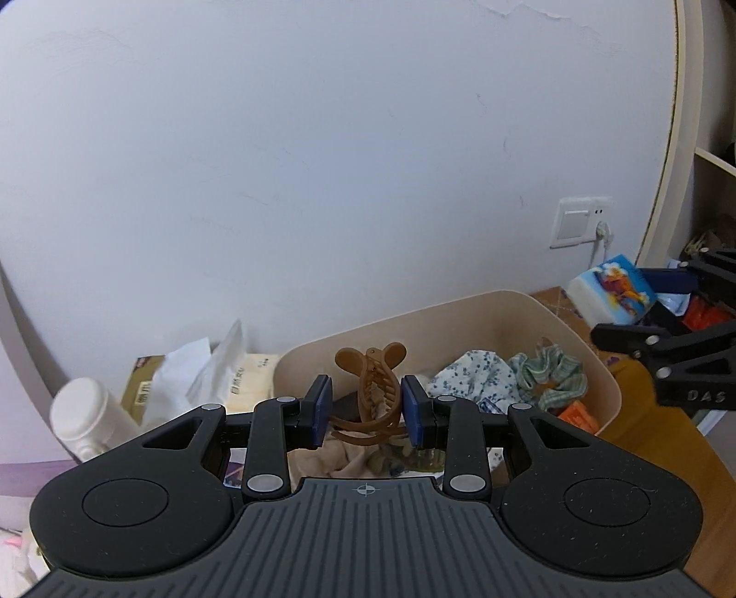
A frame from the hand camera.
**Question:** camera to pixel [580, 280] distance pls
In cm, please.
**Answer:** About 18.9 centimeters.

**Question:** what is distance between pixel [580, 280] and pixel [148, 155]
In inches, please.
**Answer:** Around 14.8 inches, point to point.

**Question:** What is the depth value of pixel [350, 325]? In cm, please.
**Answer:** 47.1 centimeters or so.

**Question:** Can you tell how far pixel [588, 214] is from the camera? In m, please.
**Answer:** 0.501 meters or so.

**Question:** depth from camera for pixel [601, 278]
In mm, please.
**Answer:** 186 millimeters, roughly.

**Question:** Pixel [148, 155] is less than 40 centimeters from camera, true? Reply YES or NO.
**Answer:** YES

